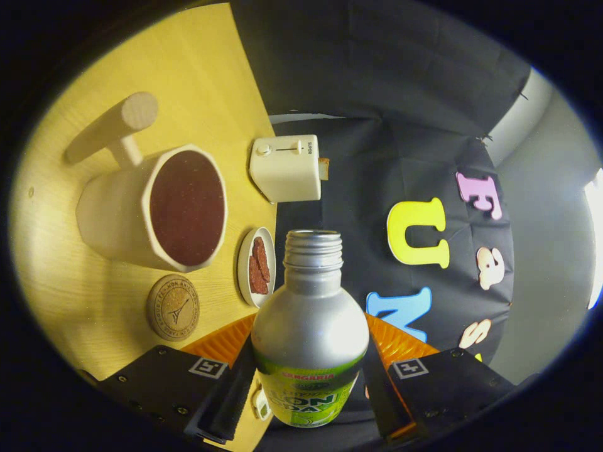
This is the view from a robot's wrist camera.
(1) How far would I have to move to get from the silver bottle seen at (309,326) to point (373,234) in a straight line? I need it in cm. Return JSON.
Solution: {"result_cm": 69.6}
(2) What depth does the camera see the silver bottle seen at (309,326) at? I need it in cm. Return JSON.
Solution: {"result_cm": 8.3}
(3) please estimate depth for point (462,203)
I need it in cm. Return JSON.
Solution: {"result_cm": 75.2}
